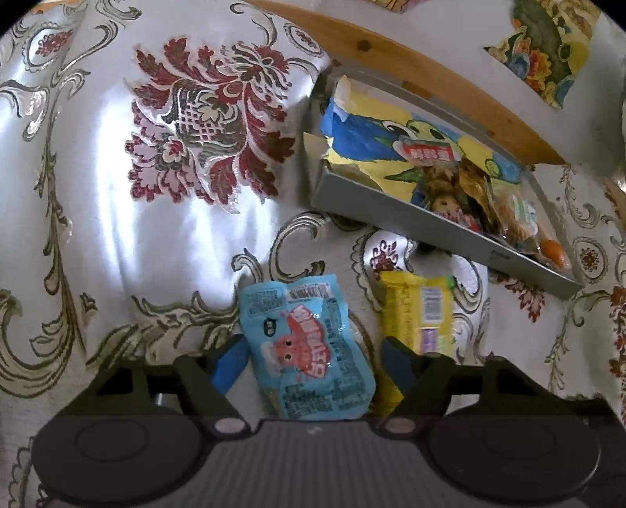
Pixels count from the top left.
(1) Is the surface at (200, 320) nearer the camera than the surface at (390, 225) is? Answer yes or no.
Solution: Yes
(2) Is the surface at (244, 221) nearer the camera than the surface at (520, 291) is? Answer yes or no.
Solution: Yes
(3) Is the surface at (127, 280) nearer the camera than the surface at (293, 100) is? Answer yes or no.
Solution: Yes
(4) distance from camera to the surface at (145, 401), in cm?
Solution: Around 6.2 centimetres
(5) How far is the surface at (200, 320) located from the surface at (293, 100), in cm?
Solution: Around 20.0 centimetres
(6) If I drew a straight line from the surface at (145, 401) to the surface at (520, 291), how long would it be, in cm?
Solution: Around 31.7 centimetres
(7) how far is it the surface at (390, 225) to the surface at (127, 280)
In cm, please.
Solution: Around 18.0 centimetres
